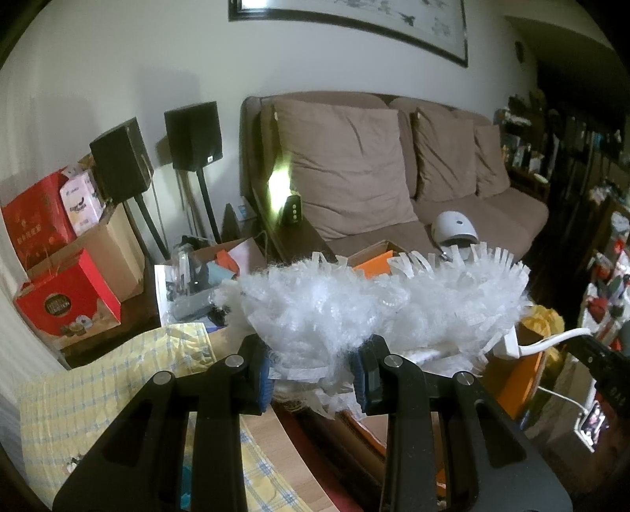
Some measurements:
Does point <390, 84> or point <315, 147> sit farther from the camera?
Options: point <390, 84> | point <315, 147>
point <390, 84>
Which is farther from the spot the photo was taken from, point <472, 141> or point <388, 279>?
Options: point <388, 279> | point <472, 141>
point <472, 141>
Quick one: point <336, 230> nearer the lens than point <469, 302>?
Options: Yes | No
No
